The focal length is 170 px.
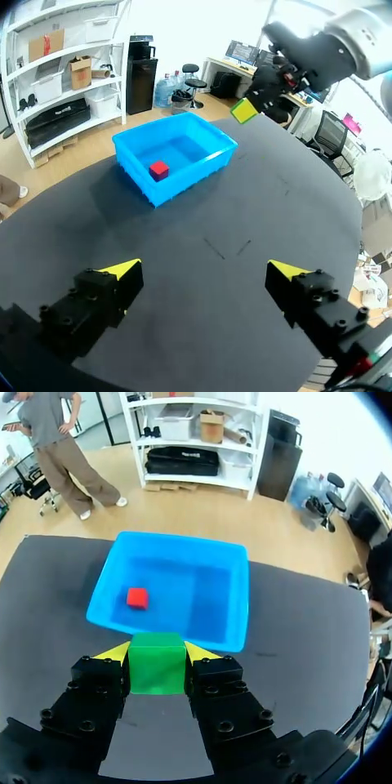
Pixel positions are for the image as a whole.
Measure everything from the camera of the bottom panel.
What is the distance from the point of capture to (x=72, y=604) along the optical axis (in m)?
0.287

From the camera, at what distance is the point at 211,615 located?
0.297 metres

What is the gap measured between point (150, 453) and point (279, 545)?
1449 millimetres

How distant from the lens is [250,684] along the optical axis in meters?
0.254

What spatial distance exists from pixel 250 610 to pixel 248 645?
0.209 feet

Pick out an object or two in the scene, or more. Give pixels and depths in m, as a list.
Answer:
- green cube (157, 667): 0.094 m

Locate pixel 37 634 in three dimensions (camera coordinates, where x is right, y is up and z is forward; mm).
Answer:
(-330, -108, 242)

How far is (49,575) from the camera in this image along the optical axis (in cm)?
30.4

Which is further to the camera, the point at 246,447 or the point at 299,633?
the point at 246,447

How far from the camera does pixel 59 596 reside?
0.948 ft

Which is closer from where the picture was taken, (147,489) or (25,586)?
(25,586)

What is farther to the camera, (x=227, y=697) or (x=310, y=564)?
(x=310, y=564)

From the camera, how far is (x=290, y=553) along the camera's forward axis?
4.215 feet

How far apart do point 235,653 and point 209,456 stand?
173.7cm

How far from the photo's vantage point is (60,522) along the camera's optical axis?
1341 mm

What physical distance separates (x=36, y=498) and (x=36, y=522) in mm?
449

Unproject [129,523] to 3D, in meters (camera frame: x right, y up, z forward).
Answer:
(-0.554, 0.554, 1.330)

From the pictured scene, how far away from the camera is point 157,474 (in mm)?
1394
